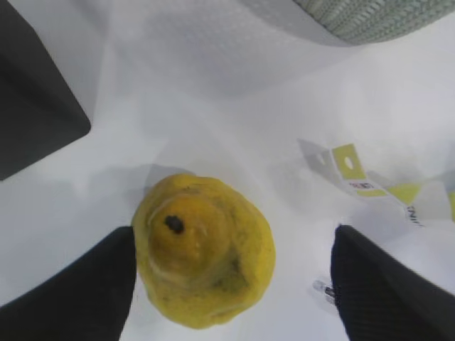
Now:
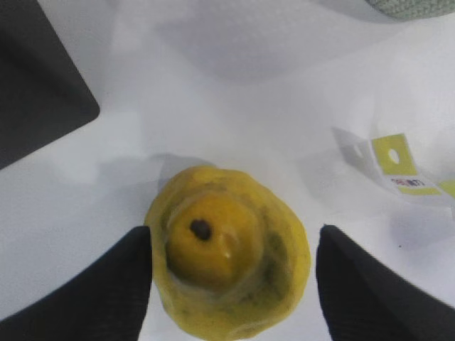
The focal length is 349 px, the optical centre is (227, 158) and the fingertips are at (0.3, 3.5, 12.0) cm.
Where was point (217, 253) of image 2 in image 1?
[189, 244]
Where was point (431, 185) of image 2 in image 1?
[378, 187]
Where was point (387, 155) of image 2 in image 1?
[344, 162]
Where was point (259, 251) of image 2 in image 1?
[225, 243]
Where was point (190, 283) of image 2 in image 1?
[167, 270]
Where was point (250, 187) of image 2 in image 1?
[222, 191]
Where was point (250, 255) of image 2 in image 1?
[218, 246]
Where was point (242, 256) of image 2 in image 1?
[211, 247]
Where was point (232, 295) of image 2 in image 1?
[204, 281]
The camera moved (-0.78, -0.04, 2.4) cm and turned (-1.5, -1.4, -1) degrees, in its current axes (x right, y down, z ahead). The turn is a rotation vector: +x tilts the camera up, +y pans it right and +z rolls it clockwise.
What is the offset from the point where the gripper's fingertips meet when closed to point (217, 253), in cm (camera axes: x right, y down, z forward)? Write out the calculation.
In image 1: (189, 244)
Lens distortion: small
Without the rotation = (189, 244) rotated by (1.5, 1.4, 1) degrees = (196, 234)
Disparity in x = 196 − 217 = -21 px
Pixels from centre = 196 − 227 = -31 px
Depth = (focal length × move right − pixels from centre × move ahead) / disparity = (349 × (-0.78) − (-31) × 2.4) / (-21) = (-272.22 − (-74.4)) / (-21) = -197.82 / (-21) = 9.4 cm
Right of the camera = (x − centre x) × depth / focal length = (217 − 227) × 9.4 / 349 = -0.3 cm
Down from the camera = (y − centre y) × depth / focal length = (253 − 158) × 9.4 / 349 = 2.6 cm
Offset = (right, down, depth) − fingertips = (-0.3, 2.6, 9.4) − (0.3, 3.5, 12.0) = (-0.6, -0.9, -2.6) cm
Between the fingers? no
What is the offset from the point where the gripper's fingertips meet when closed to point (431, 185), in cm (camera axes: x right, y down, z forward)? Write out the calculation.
In image 1: (378, 187)
Lens distortion: small
Without the rotation = (378, 187) rotated by (1.5, 1.4, 1) degrees = (387, 181)
Disparity in x = 387 − 431 = -44 px
Pixels from centre = 387 − 227 = 160 px
Depth = (focal length × move right − pixels from centre × move ahead) / disparity = (349 × (-0.78) − 160 × 2.4) / (-44) = (-272.22 − 384) / (-44) = -656.22 / (-44) = 14.9 cm
Right of the camera = (x − centre x) × depth / focal length = (431 − 227) × 14.9 / 349 = 8.7 cm
Down from the camera = (y − centre y) × depth / focal length = (185 − 158) × 14.9 / 349 = 1.2 cm
Offset = (right, down, depth) − fingertips = (8.7, 1.2, 14.9) − (0.3, 3.5, 12.0) = (8.4, -2.3, 2.9) cm
Between the fingers? no
